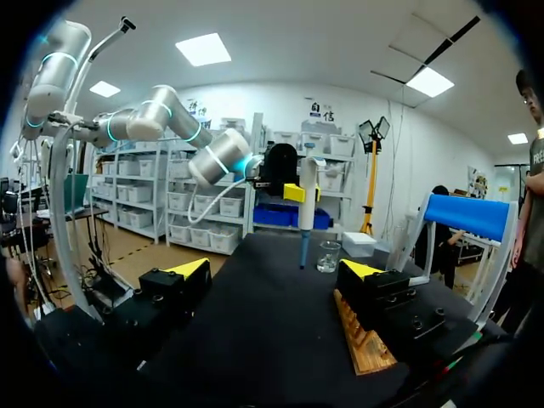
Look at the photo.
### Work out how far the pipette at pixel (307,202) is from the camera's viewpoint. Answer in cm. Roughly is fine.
about 29 centimeters

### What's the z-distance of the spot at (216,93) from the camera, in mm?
about 2475 millimeters

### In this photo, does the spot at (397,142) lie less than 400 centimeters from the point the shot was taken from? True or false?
true

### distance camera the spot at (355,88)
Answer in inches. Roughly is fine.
about 89 inches

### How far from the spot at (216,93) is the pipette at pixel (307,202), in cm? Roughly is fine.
about 299 centimeters

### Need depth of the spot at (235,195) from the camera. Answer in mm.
about 2455 millimeters

